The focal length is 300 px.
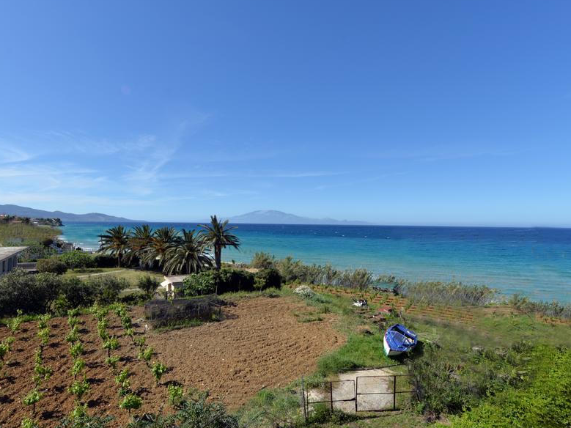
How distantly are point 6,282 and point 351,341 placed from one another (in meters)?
19.8

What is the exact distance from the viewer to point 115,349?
40.8 ft

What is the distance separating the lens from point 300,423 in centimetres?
832

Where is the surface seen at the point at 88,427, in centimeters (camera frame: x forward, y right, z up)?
(663, -468, -507)

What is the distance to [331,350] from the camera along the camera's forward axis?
14037 mm

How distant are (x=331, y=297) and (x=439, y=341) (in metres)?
9.87

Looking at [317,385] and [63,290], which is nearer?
[317,385]

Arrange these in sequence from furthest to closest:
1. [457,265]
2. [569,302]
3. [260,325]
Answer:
[457,265] > [569,302] > [260,325]

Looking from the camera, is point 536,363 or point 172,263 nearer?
point 536,363

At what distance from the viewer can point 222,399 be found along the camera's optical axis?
955 centimetres

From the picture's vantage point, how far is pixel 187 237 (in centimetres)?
3592

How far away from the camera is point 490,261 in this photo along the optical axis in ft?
190

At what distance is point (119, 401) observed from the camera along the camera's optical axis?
29.1 feet

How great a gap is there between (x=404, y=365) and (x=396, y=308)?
989 centimetres

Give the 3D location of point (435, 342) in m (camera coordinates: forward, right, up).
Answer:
(15.05, 6.81, -6.02)

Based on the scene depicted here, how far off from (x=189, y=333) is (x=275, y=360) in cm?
536

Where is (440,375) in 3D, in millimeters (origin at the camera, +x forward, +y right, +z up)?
(10225, 4765, -5132)

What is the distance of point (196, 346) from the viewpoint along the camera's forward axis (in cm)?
1369

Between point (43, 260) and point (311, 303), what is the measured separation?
31.7m

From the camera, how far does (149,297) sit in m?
20.6

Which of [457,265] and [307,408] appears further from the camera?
[457,265]

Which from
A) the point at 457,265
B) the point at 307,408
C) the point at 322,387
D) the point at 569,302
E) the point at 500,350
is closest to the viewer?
the point at 307,408

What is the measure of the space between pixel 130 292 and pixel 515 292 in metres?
37.0
